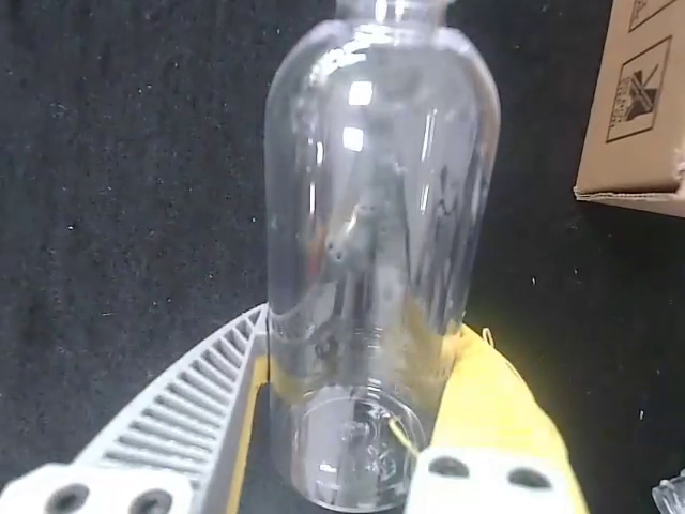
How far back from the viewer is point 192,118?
0.16m

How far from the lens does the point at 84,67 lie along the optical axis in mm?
165

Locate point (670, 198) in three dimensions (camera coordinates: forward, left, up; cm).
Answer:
(11.2, -7.9, 1.2)

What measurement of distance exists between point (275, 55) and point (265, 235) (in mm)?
60

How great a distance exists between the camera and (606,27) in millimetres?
158

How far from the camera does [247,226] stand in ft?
0.54

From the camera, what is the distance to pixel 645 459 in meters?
0.16

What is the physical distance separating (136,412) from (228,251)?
0.08m

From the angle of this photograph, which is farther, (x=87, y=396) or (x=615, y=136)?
(x=87, y=396)

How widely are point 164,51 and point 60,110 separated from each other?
41mm

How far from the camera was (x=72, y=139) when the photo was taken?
6.52 inches

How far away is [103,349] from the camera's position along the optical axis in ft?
0.55

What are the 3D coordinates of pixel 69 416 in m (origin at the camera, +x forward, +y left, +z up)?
(0.170, 0.091, -0.058)

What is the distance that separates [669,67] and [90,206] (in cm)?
17.5

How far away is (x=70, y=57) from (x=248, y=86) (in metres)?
0.06

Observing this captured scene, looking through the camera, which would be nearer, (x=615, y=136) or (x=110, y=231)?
(x=615, y=136)

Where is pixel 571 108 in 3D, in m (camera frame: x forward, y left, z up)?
(0.160, -0.079, 0.046)

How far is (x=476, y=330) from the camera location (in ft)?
0.54

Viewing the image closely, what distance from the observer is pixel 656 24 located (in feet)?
0.42

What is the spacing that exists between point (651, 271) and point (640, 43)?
72 mm
